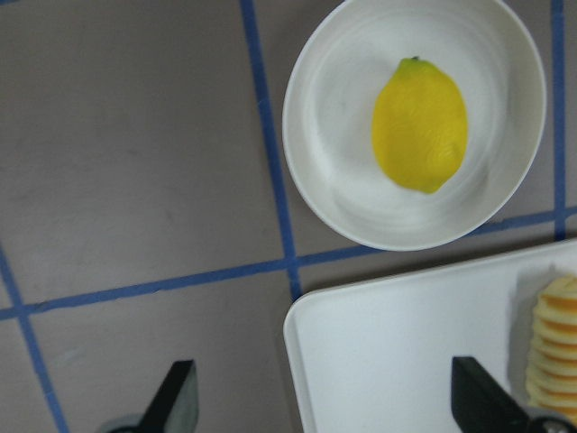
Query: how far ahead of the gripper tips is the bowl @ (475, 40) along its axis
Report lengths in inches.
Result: 6.8 inches
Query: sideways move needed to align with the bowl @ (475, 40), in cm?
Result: 12.5 centimetres right
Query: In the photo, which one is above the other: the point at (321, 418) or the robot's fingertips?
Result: the robot's fingertips
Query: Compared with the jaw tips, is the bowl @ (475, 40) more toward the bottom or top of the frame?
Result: top
